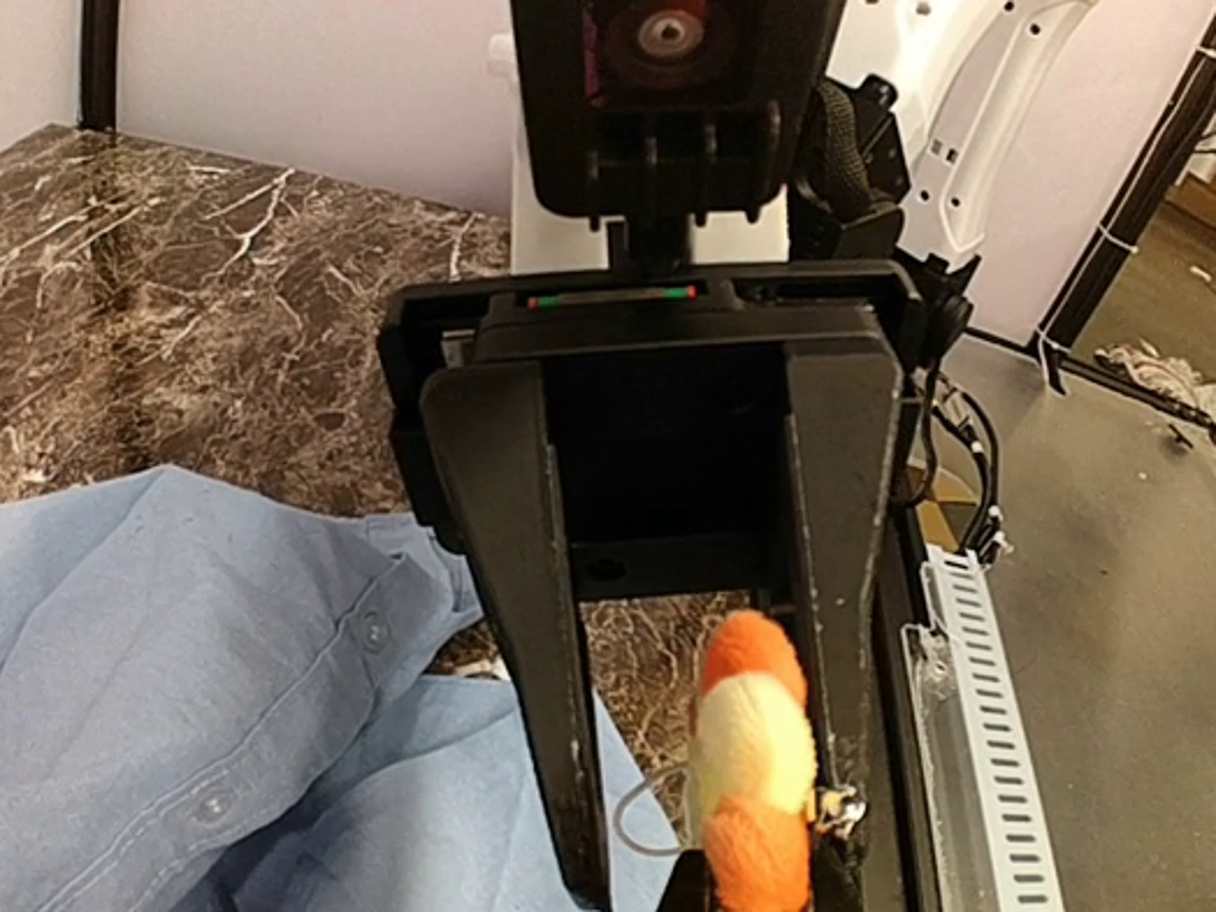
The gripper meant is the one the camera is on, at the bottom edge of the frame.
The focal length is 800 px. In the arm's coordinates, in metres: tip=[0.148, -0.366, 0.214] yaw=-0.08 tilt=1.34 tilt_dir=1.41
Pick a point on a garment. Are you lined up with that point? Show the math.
Garment: at (219, 627)
Where the gripper would land if lowered straight down: (739, 889)
Error right in the image ≈ -0.118 m
Error up in the image ≈ 0.078 m
Image right, in the arm's axes = (cos(yaw), sin(yaw)) = (cos(-0.08), sin(-0.08)) = (0.997, -0.080)
Image up, in the arm's axes = (-sin(yaw), cos(yaw)) = (0.080, 0.997)
Move = error right · image right + error up · image up = -0.118 · (0.997, -0.080) + 0.078 · (0.080, 0.997) = (-0.111, 0.087) m
Goal = tip + move = (0.148, -0.366) + (-0.111, 0.087) = (0.037, -0.279) m
Length of the move = √((-0.111)² + 0.087²) = 0.141 m
Lined up (within 0.02 m)? 0.141 ≥ 0.02, so no
